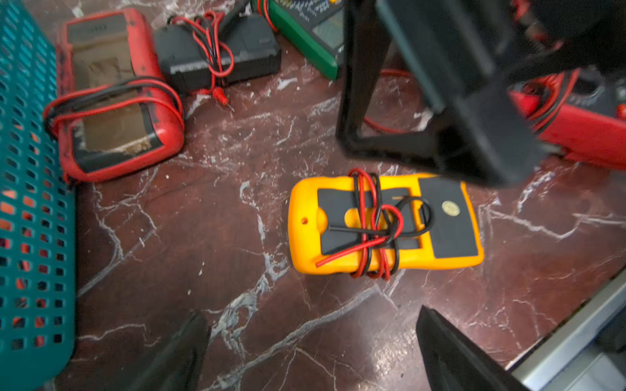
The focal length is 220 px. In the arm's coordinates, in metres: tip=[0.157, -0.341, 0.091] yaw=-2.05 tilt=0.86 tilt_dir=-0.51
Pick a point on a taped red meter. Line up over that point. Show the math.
Taped red meter: pixel (114, 120)
Spot straight below the gripper: (308, 306)
Error right in the image ~ -0.160 m
Error up in the image ~ 0.132 m
Image right, in the arm's axes = (cos(yaw), sin(yaw)) = (cos(-2.05), sin(-2.05)) = (-0.461, -0.887)
Image up, in the arm's axes = (-sin(yaw), cos(yaw)) = (0.887, -0.461)
Move = error right * image right + error up * image up = -0.160 * (-0.461, -0.887) + 0.132 * (0.887, -0.461) = (0.191, 0.081) m
Target = tip + move = (0.157, -0.341) + (0.191, 0.081) = (0.348, -0.260) m
Distance to move = sqrt(0.191**2 + 0.081**2) = 0.207 m
Already lined up (within 0.02 m)? 0.207 >= 0.02, so no
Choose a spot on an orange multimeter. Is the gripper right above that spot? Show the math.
Orange multimeter: pixel (324, 198)
Spot straight below the gripper: (308, 306)
Error right in the image ~ 0.010 m
Error up in the image ~ 0.067 m
Image right, in the arm's axes = (cos(yaw), sin(yaw)) = (cos(-2.05), sin(-2.05)) = (-0.461, -0.887)
Image up, in the arm's axes = (-sin(yaw), cos(yaw)) = (0.887, -0.461)
Move = error right * image right + error up * image up = 0.010 * (-0.461, -0.887) + 0.067 * (0.887, -0.461) = (0.055, -0.040) m
Target = tip + move = (0.157, -0.341) + (0.055, -0.040) = (0.212, -0.381) m
Distance to move = sqrt(0.055**2 + (-0.040)**2) = 0.068 m
Lined up (within 0.02 m)? 0.068 >= 0.02, so no
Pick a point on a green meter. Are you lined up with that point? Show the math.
Green meter: pixel (309, 21)
Spot straight below the gripper: (308, 306)
Error right in the image ~ 0.000 m
Error up in the image ~ 0.265 m
Image right, in the arm's axes = (cos(yaw), sin(yaw)) = (cos(-2.05), sin(-2.05)) = (-0.461, -0.887)
Image up, in the arm's axes = (-sin(yaw), cos(yaw)) = (0.887, -0.461)
Move = error right * image right + error up * image up = 0.000 * (-0.461, -0.887) + 0.265 * (0.887, -0.461) = (0.235, -0.122) m
Target = tip + move = (0.157, -0.341) + (0.235, -0.122) = (0.392, -0.463) m
Distance to move = sqrt(0.235**2 + (-0.122)**2) = 0.265 m
Lined up (within 0.02 m)? 0.265 >= 0.02, so no
